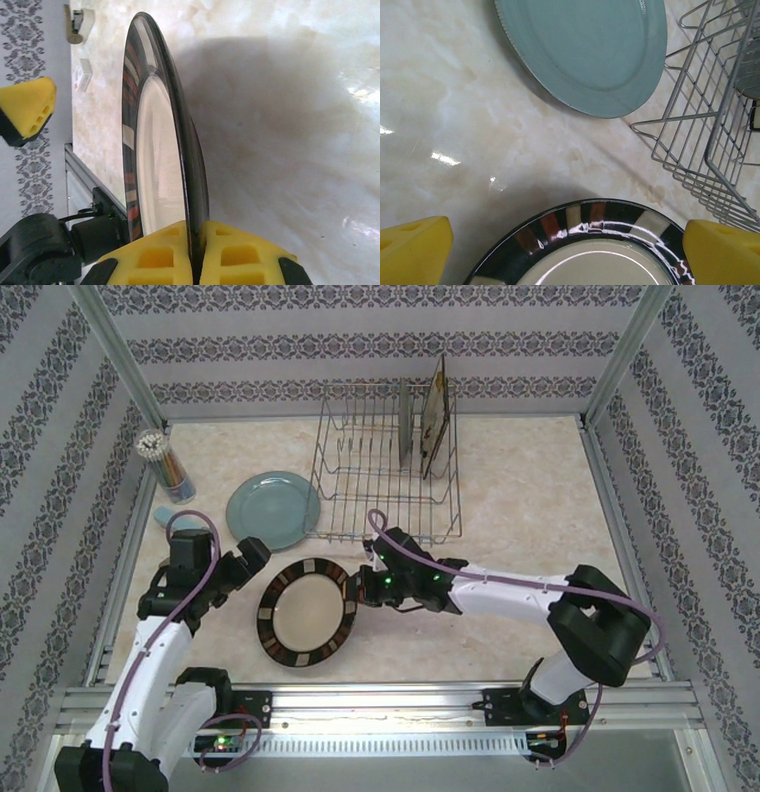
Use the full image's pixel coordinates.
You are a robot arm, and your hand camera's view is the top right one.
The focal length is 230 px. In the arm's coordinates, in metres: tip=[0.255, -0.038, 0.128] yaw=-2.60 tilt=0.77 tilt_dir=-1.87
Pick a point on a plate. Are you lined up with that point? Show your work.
Plate: pixel (587, 235)
Where the gripper would land if lowered vertically: (483, 189)
Error right in the picture ≈ 0.065 m
Error up in the picture ≈ -0.033 m
Picture right, in the arm's axes = (cos(yaw), sin(yaw)) = (cos(-2.60), sin(-2.60)) = (-0.857, -0.516)
Picture up, in the arm's axes = (-sin(yaw), cos(yaw)) = (0.516, -0.857)
Move = error right * picture right + error up * picture up = 0.065 * (-0.857, -0.516) + (-0.033) * (0.516, -0.857) = (-0.073, -0.005) m
Goal = tip + move = (0.255, -0.038) + (-0.073, -0.005) = (0.182, -0.043) m
Length of the move = sqrt((-0.073)^2 + (-0.005)^2) = 0.073 m
Lined up (within 0.02 m)? 0.073 >= 0.02, so no
